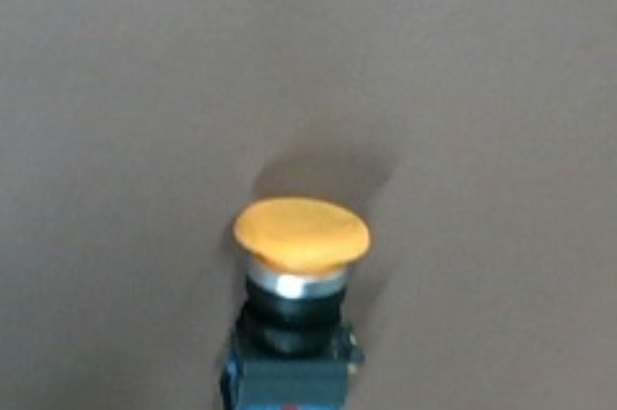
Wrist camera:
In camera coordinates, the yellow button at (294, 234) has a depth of 281 millimetres.
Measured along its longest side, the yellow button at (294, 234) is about 38 millimetres.
